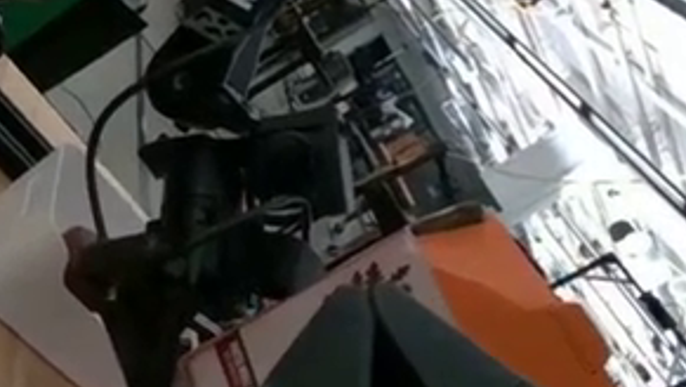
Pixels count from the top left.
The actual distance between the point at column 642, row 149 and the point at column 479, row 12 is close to 136.0 cm.
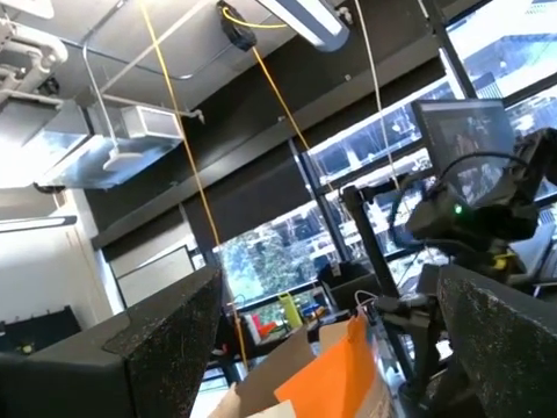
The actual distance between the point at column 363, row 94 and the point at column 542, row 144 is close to 280.8 cm.
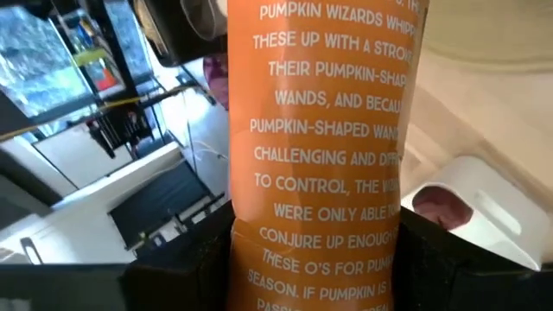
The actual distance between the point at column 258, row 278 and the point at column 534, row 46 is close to 33.7 cm.
